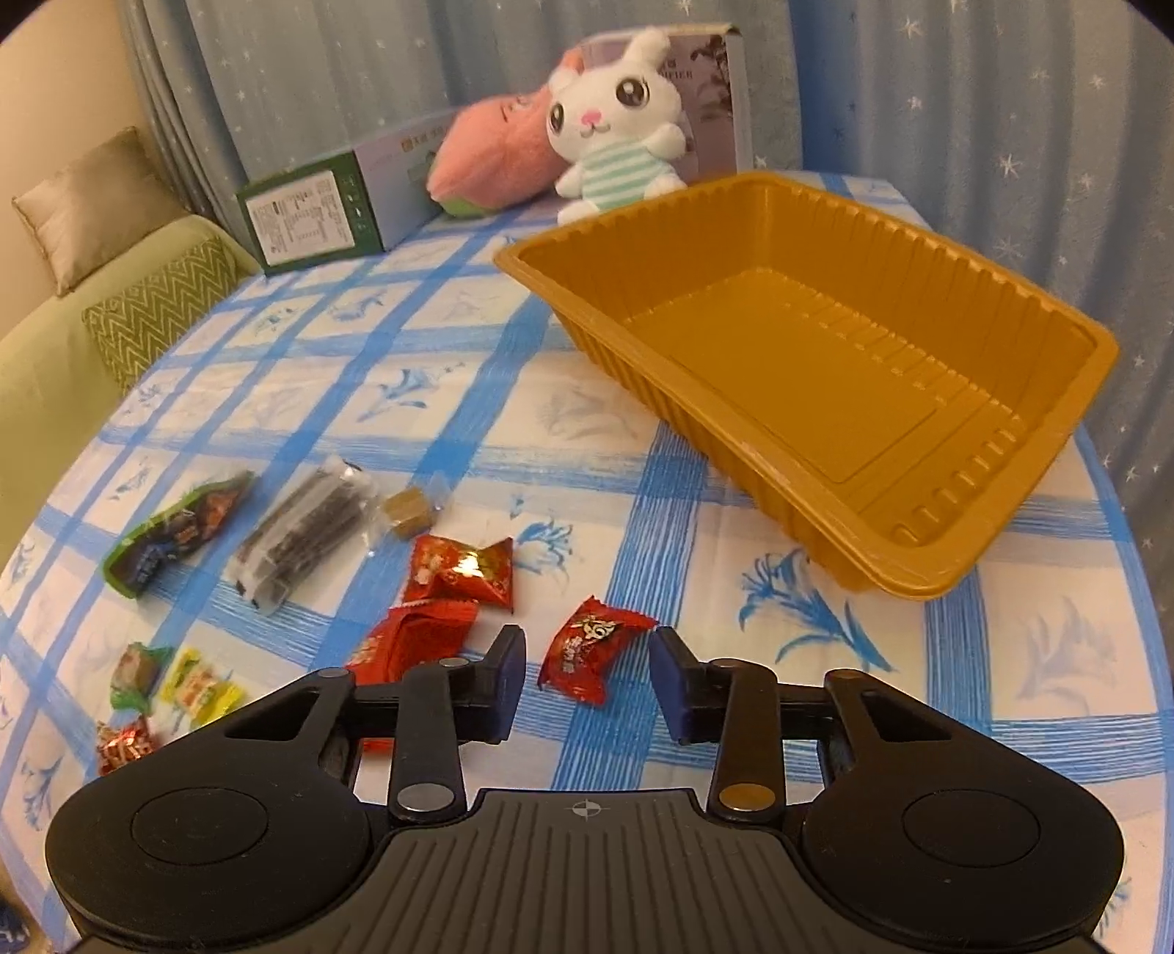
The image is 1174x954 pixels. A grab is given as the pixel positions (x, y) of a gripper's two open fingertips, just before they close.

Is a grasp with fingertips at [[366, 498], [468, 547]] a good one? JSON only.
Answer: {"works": false, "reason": "blocked"}

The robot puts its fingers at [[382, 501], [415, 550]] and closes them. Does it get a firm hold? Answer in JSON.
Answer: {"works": false, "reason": "blocked"}

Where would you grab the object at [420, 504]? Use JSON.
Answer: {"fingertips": [[369, 540], [451, 491]]}

